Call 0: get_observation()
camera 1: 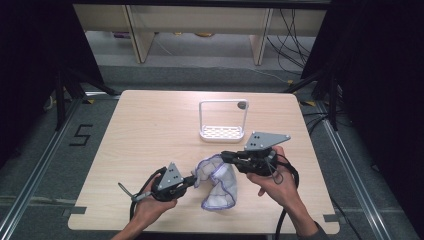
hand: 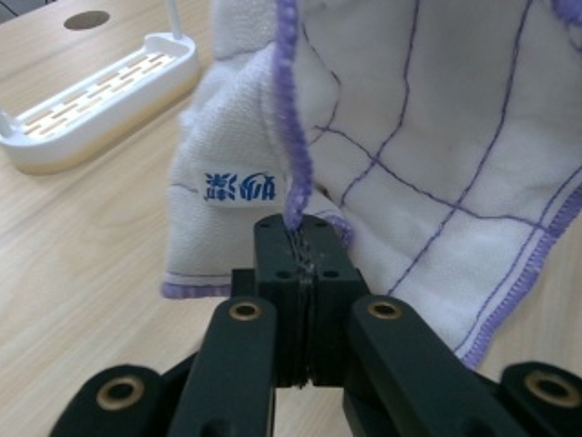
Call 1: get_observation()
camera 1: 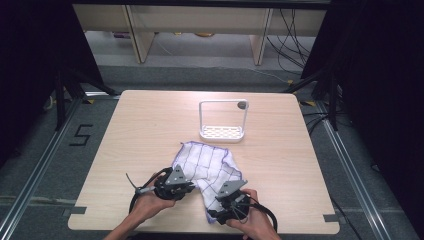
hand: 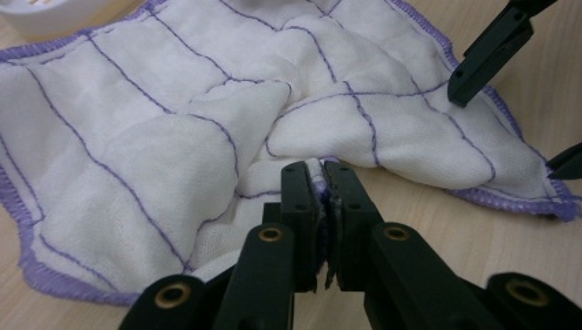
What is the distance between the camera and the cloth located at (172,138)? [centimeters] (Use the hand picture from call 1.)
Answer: around 12.3 centimetres
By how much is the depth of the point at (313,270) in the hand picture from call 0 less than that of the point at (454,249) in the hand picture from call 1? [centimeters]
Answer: 4.4 centimetres
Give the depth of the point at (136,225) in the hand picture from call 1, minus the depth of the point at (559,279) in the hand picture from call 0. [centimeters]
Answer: -10.8 centimetres
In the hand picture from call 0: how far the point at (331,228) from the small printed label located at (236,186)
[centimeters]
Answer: around 2.8 centimetres
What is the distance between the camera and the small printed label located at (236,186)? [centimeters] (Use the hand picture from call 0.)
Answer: around 10.8 centimetres
